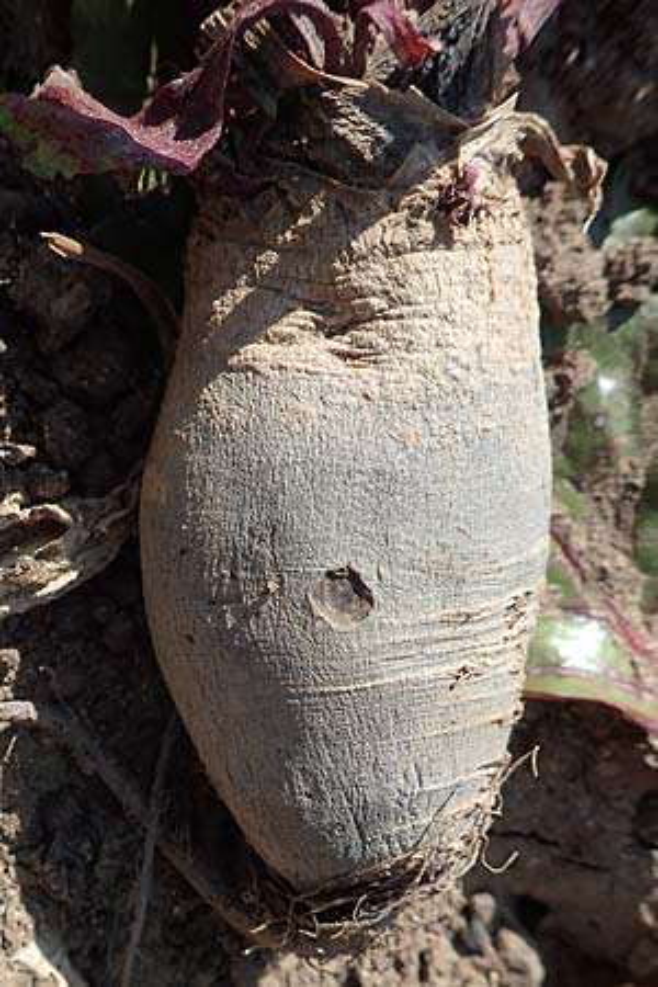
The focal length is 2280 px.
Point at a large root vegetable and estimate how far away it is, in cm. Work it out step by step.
Pixel: (352, 498)
Edge pixels: (338, 893), (378, 91)
Apparent size = √((378 − 338)² + (893 − 91)²) = 803 px
Actual size ≈ 18.0 cm
Depth = focal length × actual size / apparent size = 2280 × 18.0 / 803 = 51.1 cm
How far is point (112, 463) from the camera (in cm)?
54.8
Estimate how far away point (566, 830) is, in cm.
63.8
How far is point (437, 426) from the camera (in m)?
0.508
